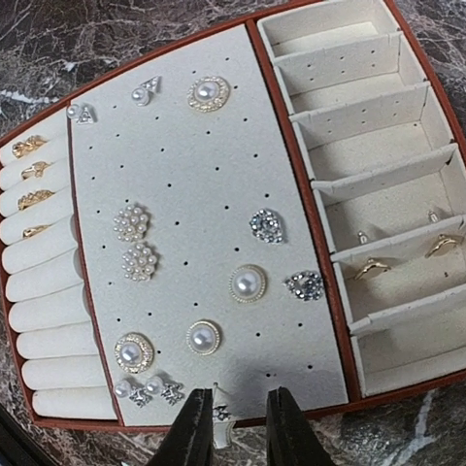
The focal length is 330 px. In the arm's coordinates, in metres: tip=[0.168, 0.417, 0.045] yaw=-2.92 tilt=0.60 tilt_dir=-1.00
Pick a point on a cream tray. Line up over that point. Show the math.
Cream tray: pixel (279, 159)
Spot straight below the gripper: (246, 391)
Offset right in the picture ~ 0.012 m
Offset up in the picture ~ 0.078 m
Picture right, in the arm's axes = (cos(yaw), sin(yaw)) = (cos(-2.92), sin(-2.92)) = (-0.976, -0.220)
Picture up, in the arm's axes = (-sin(yaw), cos(yaw)) = (0.220, -0.976)
Move = offset right * picture right + offset up * picture up = 0.012 * (-0.976, -0.220) + 0.078 * (0.220, -0.976) = (0.005, -0.079) m
New position = tip + move = (0.168, 0.417) + (0.005, -0.079) = (0.173, 0.338) m
Length of the move = sqrt(0.005**2 + (-0.079)**2) = 0.079 m
Lined up before moving (within 0.02 m)? 0.079 >= 0.02, so no
